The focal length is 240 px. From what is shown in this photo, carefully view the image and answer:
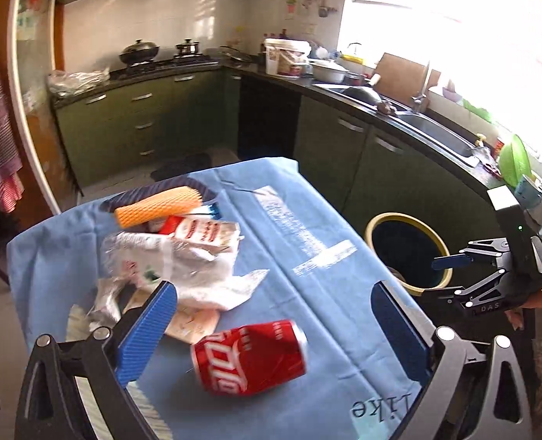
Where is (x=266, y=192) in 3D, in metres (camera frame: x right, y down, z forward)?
(-0.009, -0.053, 0.458)

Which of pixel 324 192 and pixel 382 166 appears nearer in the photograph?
pixel 382 166

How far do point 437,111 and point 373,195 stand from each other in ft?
2.14

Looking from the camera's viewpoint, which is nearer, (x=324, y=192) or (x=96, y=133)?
(x=324, y=192)

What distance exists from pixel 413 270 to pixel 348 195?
52.6 centimetres

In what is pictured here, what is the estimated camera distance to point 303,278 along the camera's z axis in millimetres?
333

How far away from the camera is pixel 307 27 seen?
1338mm

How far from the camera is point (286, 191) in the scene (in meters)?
0.47

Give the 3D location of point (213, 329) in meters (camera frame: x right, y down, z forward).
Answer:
(-0.070, 0.132, 0.261)

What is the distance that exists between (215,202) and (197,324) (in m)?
0.23

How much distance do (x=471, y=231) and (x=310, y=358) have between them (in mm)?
686

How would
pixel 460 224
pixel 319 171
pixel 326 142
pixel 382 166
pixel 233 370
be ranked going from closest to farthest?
pixel 233 370
pixel 460 224
pixel 382 166
pixel 326 142
pixel 319 171

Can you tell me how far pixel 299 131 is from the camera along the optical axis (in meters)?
1.12

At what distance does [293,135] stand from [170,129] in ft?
3.29

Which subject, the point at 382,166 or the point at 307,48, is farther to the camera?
the point at 307,48

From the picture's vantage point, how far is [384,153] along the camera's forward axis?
77.4cm

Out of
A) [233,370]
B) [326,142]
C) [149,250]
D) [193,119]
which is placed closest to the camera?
[233,370]

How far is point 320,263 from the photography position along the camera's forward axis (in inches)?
13.93

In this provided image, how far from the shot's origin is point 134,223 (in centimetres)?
31.5

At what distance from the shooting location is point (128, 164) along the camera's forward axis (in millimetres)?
1556

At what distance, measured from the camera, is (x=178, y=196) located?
366 millimetres

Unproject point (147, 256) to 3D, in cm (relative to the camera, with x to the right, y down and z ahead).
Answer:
(-14.9, 4.5, 26.0)

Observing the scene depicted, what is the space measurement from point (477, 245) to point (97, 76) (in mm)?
2020
